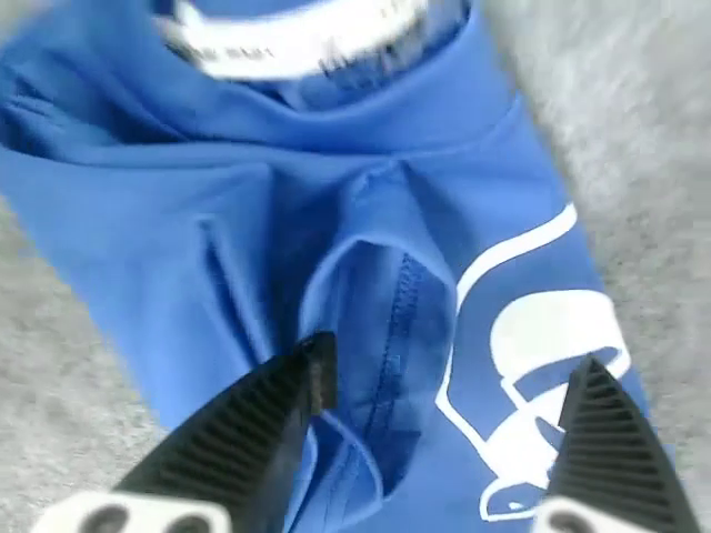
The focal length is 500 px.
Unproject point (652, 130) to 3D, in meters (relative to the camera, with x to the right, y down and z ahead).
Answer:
(0.070, -0.033, 0.123)

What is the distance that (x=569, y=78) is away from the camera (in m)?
0.119

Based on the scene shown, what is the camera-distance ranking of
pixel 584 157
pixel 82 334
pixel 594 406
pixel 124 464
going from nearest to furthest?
pixel 594 406, pixel 584 157, pixel 82 334, pixel 124 464

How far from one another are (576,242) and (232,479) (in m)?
0.096

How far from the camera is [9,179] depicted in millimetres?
118

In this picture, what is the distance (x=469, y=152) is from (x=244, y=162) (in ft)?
0.170

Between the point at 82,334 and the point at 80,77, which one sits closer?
the point at 80,77

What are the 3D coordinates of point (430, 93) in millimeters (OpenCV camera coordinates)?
(13, -37, 106)

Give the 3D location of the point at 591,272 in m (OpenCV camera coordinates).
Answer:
(0.059, 0.002, 0.132)

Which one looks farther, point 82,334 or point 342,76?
point 82,334

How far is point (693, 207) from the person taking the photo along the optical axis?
13.1 centimetres

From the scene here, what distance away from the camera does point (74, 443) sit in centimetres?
17.8

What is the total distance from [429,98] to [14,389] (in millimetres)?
163

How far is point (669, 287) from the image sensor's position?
0.466 feet

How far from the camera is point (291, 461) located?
10.5 cm

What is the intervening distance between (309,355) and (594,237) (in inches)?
3.26

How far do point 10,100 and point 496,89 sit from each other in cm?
10.8

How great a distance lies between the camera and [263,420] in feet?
0.319

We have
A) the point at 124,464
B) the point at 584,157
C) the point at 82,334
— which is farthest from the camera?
the point at 124,464

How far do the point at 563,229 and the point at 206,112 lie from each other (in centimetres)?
8.9

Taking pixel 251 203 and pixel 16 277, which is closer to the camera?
pixel 251 203

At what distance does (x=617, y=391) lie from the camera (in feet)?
0.331

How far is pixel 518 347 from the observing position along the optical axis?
13.9cm
